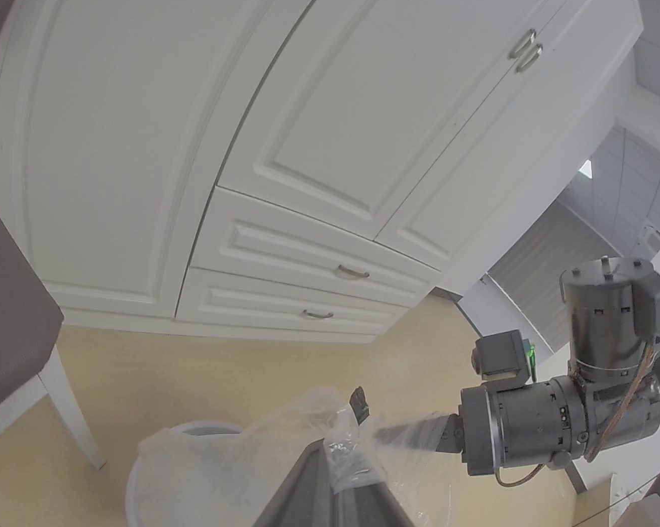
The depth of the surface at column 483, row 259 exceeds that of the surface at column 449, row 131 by 159.2 cm.
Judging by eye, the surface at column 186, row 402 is 50.6 cm from the camera.
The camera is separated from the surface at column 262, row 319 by 71.6 cm.
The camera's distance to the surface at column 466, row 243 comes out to 83.7 cm.
